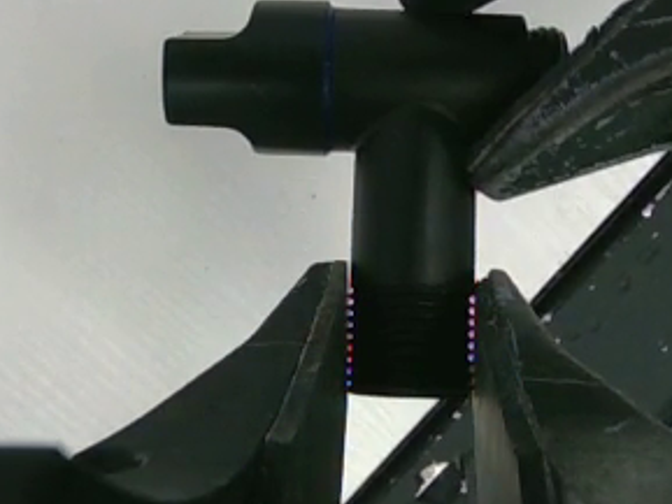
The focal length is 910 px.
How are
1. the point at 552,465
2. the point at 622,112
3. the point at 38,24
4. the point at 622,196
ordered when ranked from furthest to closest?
the point at 622,196
the point at 38,24
the point at 622,112
the point at 552,465

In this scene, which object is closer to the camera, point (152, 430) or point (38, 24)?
point (152, 430)

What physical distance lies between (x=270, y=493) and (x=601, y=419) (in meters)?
0.03

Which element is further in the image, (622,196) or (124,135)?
(622,196)

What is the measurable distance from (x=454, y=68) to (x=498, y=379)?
0.178 ft

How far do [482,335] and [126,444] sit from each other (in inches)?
1.99

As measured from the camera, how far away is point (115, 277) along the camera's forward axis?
299 mm

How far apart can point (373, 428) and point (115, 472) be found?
24.7 centimetres

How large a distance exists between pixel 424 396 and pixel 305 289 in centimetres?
2.4

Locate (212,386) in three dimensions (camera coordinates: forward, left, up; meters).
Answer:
(0.098, 0.013, -0.014)

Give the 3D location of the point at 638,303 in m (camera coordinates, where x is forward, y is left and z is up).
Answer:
(0.321, -0.108, -0.018)

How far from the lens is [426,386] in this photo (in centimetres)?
13.6

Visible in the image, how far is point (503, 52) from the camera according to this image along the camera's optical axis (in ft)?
0.44

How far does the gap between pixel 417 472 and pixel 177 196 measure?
0.12 m

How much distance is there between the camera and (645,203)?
0.32 metres

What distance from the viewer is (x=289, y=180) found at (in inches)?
11.99

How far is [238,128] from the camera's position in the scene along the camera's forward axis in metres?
0.14

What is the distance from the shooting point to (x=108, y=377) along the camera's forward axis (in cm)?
30.1

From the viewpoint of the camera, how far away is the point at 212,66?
0.439ft

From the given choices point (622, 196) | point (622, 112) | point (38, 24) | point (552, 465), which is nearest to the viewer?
point (552, 465)

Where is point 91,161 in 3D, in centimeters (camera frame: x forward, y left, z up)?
(29.6, 7.8, 2.9)

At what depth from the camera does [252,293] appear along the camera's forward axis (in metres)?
0.30

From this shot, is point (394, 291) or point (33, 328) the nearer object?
point (394, 291)
